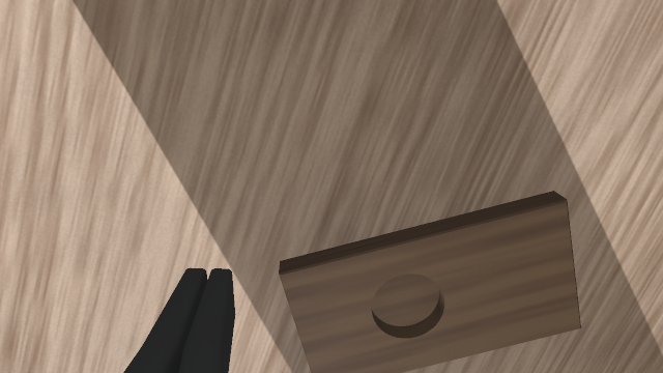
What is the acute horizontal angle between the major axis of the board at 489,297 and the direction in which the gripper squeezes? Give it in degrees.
16°
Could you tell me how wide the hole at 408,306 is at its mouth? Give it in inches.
0.9 in
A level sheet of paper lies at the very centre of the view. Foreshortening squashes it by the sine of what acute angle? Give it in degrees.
72°
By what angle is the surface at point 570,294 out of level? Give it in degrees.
0°
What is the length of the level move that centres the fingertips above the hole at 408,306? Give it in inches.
2.2 in
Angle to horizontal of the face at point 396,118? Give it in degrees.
0°
